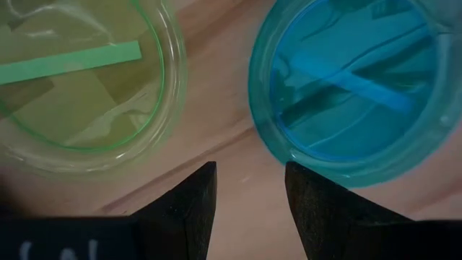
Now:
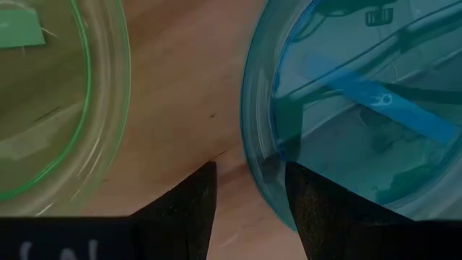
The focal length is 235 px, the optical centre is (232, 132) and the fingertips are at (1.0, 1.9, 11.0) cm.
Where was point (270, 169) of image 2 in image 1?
[270, 130]
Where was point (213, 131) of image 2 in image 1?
[233, 105]
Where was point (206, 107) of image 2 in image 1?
[229, 90]
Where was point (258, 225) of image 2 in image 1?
[264, 169]
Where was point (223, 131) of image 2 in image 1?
[239, 104]
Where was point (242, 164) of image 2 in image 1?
[252, 126]
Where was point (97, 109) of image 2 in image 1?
[167, 94]
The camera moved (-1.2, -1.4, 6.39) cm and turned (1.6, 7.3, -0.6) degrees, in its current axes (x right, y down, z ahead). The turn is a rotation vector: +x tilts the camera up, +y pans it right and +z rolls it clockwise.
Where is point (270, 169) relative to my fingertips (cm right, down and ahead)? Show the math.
Same point in image 1: (270, 130)
Lens distortion: small
Without the rotation = (270, 130) rotated by (-1.6, -7.3, 0.6) degrees = (240, 137)
Shift in y = 137 − 169 = -32 px
Pixels from centre = 137 − 132 = 5 px
Depth = (focal length × move down − pixels from centre × move ahead) ÷ shift = (235 × (-1.4) − 5 × 6.39) ÷ (-32) = (-329 − 31.95) ÷ (-32) = -360.95 ÷ (-32) = 11.3 cm
Right of the camera = (x − centre x) × depth ÷ focal length = (270 − 232) × 11.3 ÷ 235 = 1.8 cm
Down from the camera = (y − centre y) × depth ÷ focal length = (169 − 132) × 11.3 ÷ 235 = 1.8 cm
Offset = (right, down, depth) − fingertips = (1.8, 1.8, 11.3) − (1.0, 1.9, 11.0) = (0.8, -0.1, 0.3) cm
Between the fingers? yes
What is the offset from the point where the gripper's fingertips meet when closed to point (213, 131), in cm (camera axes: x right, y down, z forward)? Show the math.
Same point in image 1: (233, 105)
Lens distortion: small
Without the rotation = (233, 105) rotated by (-1.6, -7.3, 0.6) degrees = (203, 111)
Shift in y = 111 − 131 = -20 px
Pixels from centre = 111 − 132 = -21 px
Depth = (focal length × move down − pixels from centre × move ahead) ÷ shift = (235 × (-1.4) − (-21) × 6.39) ÷ (-20) = (-329 − (-134.19)) ÷ (-20) = -194.81 ÷ (-20) = 9.7 cm
Right of the camera = (x − centre x) × depth ÷ focal length = (213 − 232) × 9.7 ÷ 235 = -0.8 cm
Down from the camera = (y − centre y) × depth ÷ focal length = (131 − 132) × 9.7 ÷ 235 = 0.0 cm
Offset = (right, down, depth) − fingertips = (-0.8, 0.0, 9.7) − (1.0, 1.9, 11.0) = (-1.8, -1.9, -1.3) cm
Between the fingers? no
